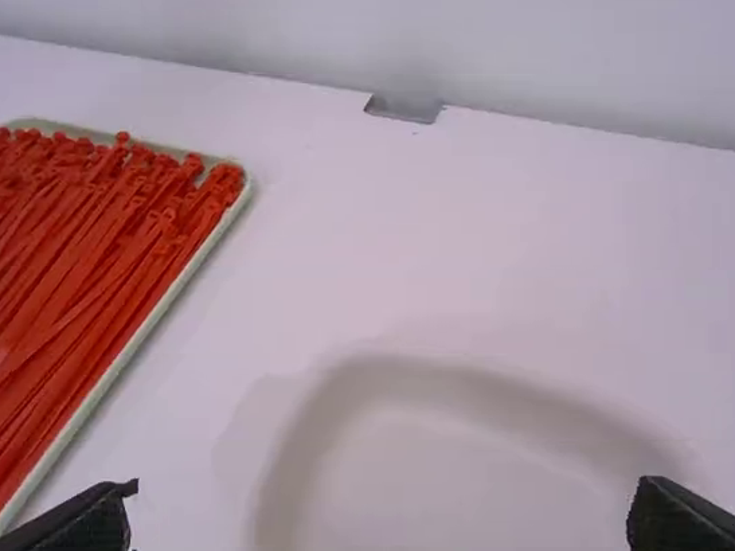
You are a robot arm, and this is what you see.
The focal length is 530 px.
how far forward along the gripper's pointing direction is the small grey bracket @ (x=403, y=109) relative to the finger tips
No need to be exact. 43 centimetres.
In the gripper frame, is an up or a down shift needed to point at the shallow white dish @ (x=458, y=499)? Down.
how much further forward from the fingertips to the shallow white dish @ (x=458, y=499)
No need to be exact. 13 centimetres.
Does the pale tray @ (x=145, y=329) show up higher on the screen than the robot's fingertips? Yes.
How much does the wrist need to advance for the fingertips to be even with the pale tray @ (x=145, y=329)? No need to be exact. 22 centimetres.
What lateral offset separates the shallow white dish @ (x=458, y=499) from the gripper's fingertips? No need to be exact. Right: 4 centimetres.
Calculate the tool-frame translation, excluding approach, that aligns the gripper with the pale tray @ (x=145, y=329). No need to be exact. Left: 15 centimetres, down: 8 centimetres.
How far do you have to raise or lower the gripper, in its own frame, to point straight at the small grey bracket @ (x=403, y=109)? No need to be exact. Up: 3 centimetres.
